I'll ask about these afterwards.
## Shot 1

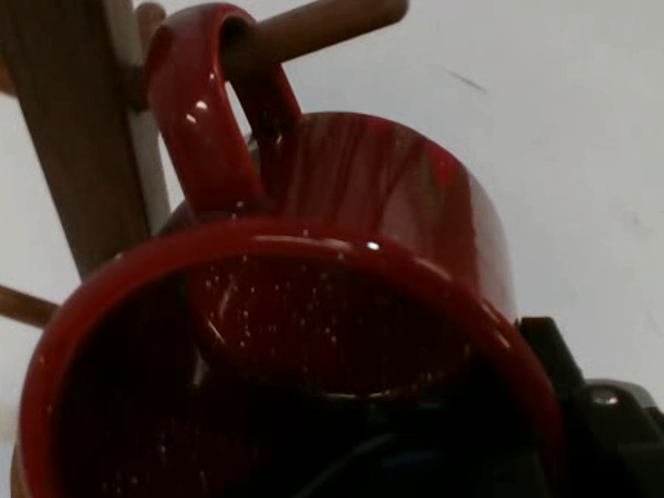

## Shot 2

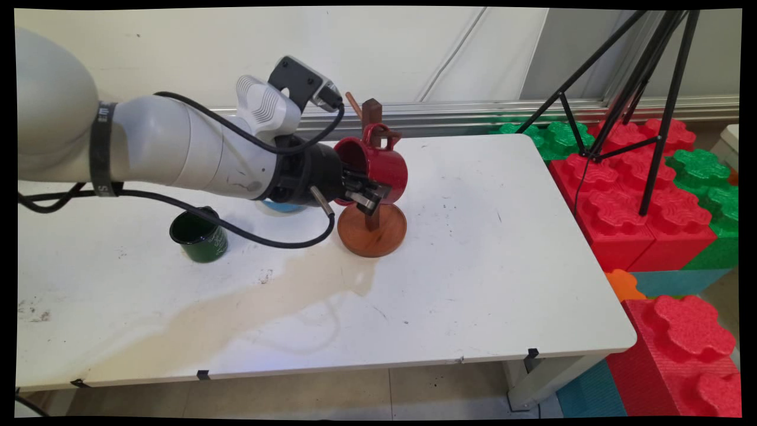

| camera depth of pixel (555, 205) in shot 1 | 52.4 cm |
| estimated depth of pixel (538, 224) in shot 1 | 51.7 cm |
